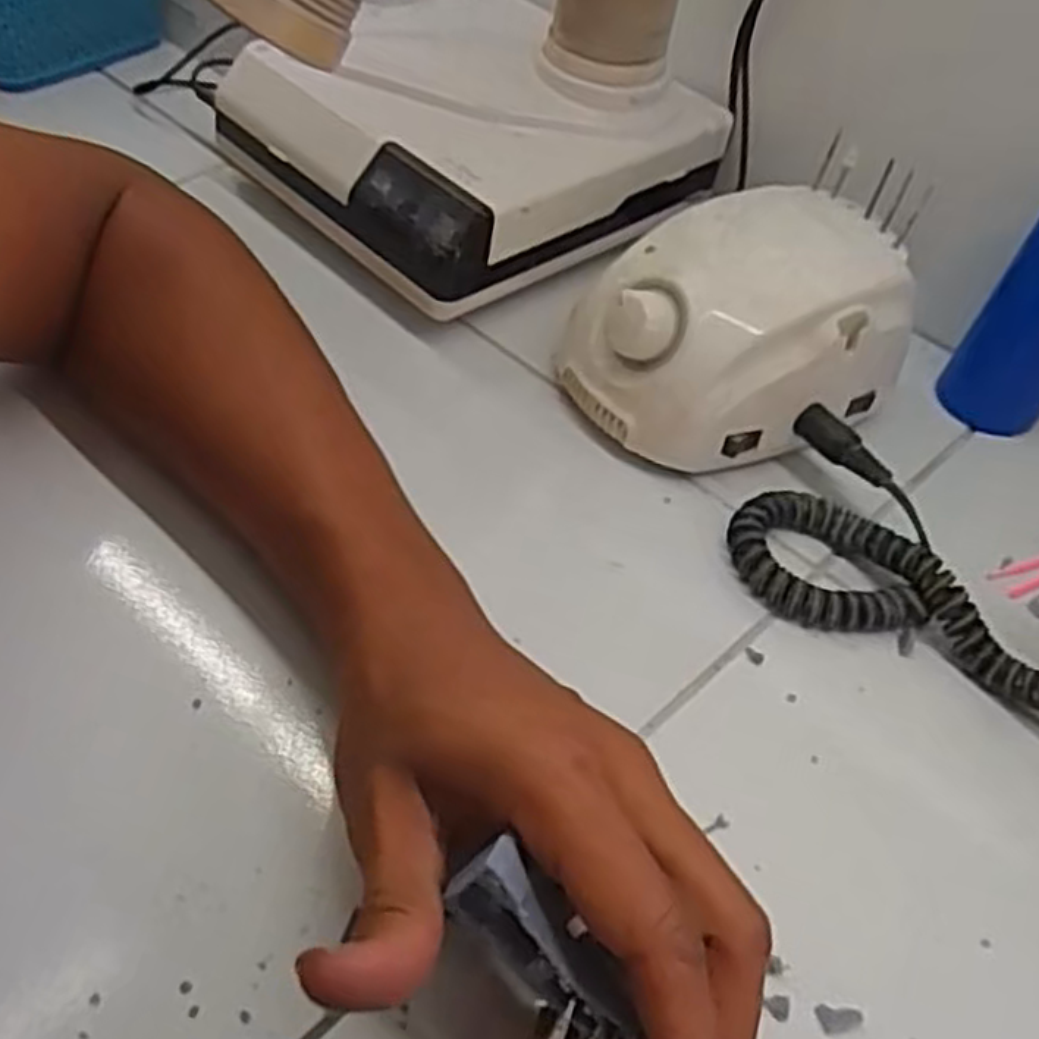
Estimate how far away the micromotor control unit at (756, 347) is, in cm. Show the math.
Endpoints: (565, 329), (912, 329)
True size: about 15.9 cm
Apparent size = 912 - 565 = 347 px
Focal length: about 1000 px
Distance = focal length * true size / apparent size = 1000 * 15.9 / 347 = 45.8 cm
